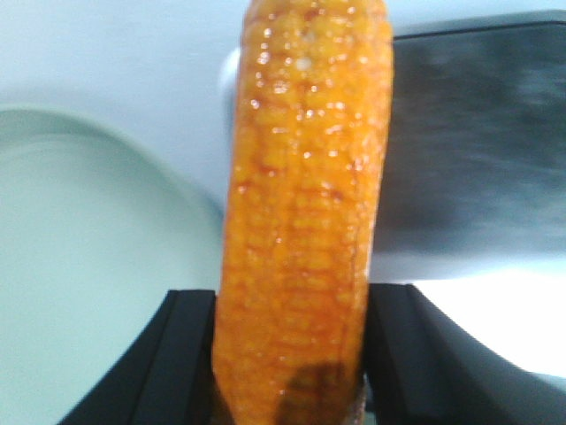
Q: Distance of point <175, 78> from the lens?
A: 21.0 centimetres.
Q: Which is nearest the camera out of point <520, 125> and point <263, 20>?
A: The closer one is point <263, 20>.
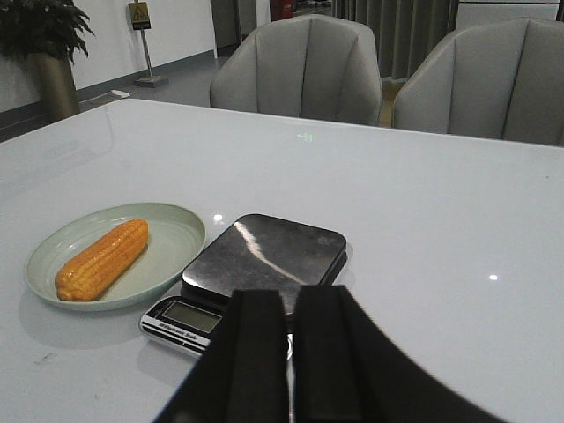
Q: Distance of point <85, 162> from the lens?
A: 80.3 centimetres.
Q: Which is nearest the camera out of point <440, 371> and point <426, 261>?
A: The closer one is point <440, 371>.
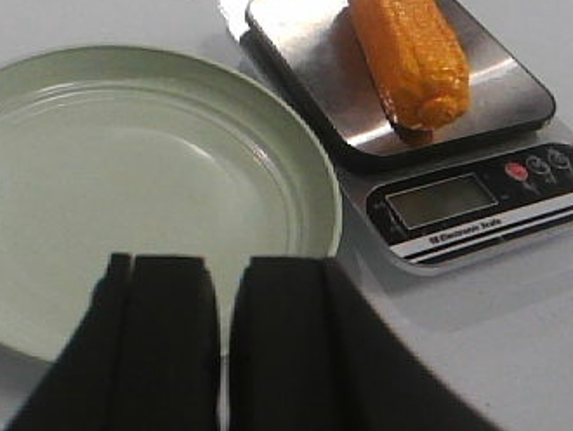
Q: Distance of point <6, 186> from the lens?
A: 39.6 centimetres.
